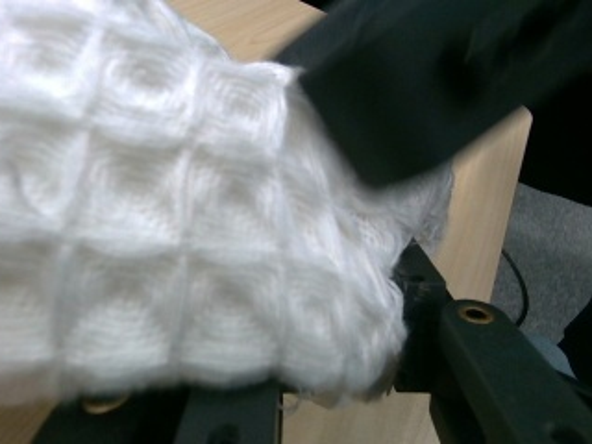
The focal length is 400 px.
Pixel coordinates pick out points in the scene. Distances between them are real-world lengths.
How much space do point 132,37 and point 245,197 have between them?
0.098 feet

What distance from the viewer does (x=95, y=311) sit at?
0.05 meters

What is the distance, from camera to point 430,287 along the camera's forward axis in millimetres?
80

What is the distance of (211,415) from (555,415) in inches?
1.79

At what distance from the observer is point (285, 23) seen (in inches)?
15.91

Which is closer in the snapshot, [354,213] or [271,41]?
[354,213]

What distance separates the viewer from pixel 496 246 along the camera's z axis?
26.4 centimetres

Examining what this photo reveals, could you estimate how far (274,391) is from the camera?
58 millimetres

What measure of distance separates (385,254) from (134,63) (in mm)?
54

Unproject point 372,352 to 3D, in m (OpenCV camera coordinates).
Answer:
(0.013, 0.022, 0.067)

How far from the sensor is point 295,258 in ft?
0.20

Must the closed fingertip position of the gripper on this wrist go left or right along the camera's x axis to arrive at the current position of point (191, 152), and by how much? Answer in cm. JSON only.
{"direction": "left", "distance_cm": 2.8}

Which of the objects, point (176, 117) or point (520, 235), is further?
point (520, 235)

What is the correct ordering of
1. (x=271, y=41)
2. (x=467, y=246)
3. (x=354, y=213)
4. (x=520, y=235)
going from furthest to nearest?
1. (x=520, y=235)
2. (x=271, y=41)
3. (x=467, y=246)
4. (x=354, y=213)

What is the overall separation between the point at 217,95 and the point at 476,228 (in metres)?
0.25

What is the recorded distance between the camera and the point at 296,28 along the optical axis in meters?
0.40

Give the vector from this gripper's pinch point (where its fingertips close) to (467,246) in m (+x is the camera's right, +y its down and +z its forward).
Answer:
(0.099, 0.009, 0.144)

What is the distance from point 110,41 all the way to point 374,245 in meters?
0.06

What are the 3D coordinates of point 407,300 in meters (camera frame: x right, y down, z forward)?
(0.022, 0.016, 0.080)

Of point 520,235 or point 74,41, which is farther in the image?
point 520,235

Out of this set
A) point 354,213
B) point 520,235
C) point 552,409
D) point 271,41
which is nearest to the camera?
point 552,409

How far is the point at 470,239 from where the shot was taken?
0.861 feet

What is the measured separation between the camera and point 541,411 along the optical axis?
5.1cm

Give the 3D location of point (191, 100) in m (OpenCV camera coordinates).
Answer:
(-0.016, -0.019, 0.062)

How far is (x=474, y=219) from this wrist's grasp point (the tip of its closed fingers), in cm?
19.8

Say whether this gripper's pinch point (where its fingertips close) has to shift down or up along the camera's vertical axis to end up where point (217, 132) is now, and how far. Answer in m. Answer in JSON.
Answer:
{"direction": "up", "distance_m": 0.021}

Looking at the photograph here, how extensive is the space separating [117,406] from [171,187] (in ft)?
0.10
